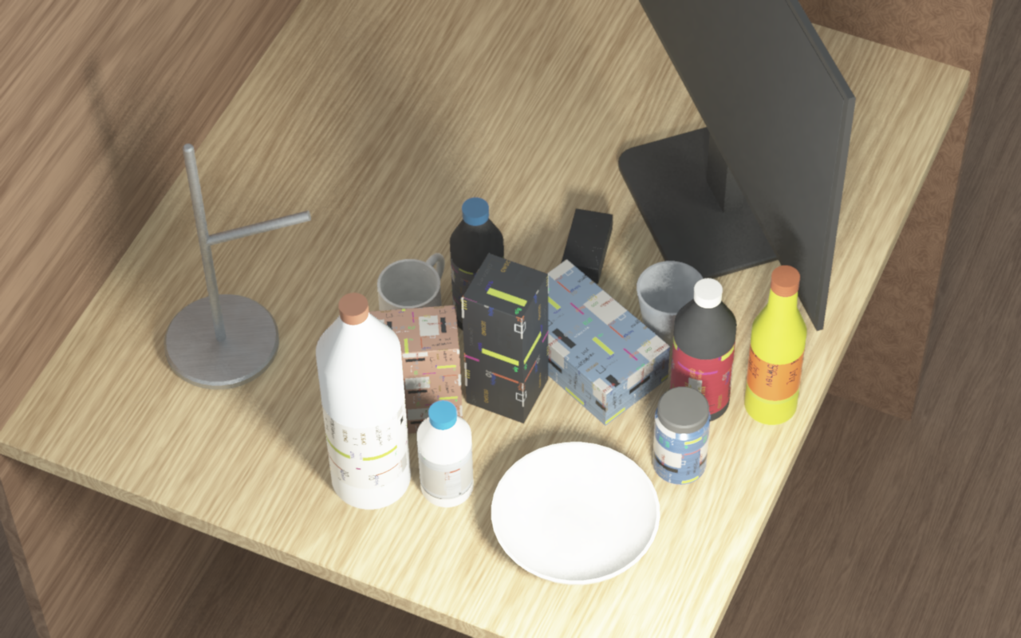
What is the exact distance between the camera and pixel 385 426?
8.665 feet

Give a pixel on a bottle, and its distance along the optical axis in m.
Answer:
(445, 456), 2.676 m

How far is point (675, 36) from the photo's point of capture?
294.7 cm

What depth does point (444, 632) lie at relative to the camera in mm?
3528

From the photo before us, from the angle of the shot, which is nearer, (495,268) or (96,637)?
(495,268)

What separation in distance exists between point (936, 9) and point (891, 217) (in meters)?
0.283

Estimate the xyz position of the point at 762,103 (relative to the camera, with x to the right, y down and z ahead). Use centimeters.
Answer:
(27.2, -23.3, 270.4)

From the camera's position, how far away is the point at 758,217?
2.832 m

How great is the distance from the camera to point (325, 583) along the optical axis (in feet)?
11.743

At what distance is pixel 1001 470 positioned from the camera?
12.080ft

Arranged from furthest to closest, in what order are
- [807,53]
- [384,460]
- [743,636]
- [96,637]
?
[743,636] → [96,637] → [384,460] → [807,53]

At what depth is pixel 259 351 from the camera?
2.871 meters

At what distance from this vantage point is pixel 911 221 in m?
3.400

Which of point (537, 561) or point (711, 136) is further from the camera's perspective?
point (711, 136)

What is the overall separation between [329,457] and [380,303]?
218 millimetres

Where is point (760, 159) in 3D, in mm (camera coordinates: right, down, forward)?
(276, -176, 2764)

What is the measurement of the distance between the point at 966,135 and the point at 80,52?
3.868 feet

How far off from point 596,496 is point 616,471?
0.035 m
